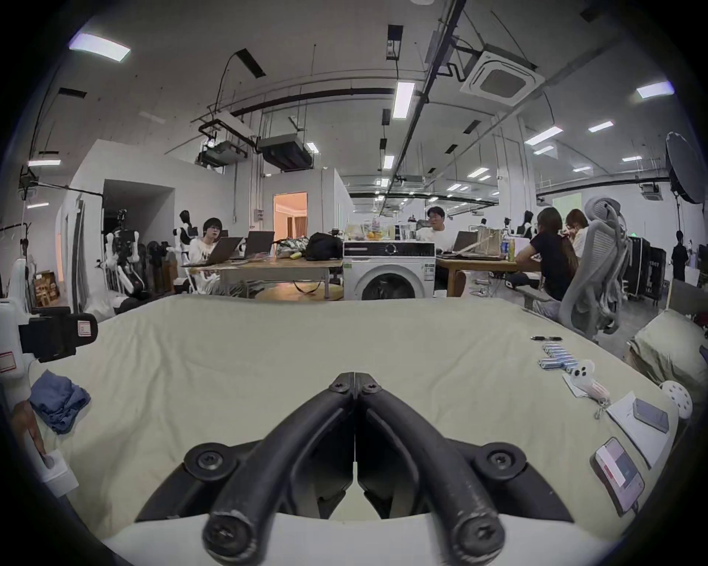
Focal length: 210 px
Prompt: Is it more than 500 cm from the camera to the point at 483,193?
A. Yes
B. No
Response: A. Yes

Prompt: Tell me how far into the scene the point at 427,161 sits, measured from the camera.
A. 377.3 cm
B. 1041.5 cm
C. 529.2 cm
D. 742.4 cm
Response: D. 742.4 cm

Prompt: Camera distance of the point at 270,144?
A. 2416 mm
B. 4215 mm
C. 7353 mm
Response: B. 4215 mm

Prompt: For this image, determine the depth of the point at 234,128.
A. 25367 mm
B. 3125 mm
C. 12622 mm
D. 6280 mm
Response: B. 3125 mm

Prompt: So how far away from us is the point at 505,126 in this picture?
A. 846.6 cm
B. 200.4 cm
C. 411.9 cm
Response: C. 411.9 cm

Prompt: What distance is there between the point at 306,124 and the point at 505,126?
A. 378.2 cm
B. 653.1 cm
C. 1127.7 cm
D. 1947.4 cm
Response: B. 653.1 cm

